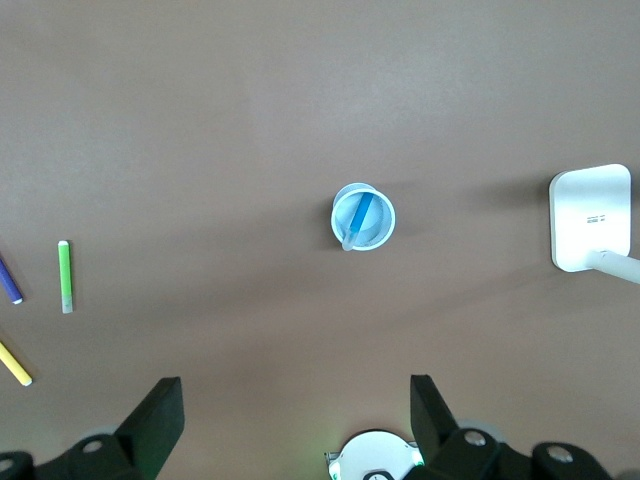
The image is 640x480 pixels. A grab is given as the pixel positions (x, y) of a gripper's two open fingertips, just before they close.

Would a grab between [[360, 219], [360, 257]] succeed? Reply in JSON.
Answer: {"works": true}

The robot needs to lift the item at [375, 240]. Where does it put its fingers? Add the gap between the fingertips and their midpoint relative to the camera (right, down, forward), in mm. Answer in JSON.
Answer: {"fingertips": [[343, 187], [397, 215]], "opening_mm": 90, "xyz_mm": [70, -58, 567]}

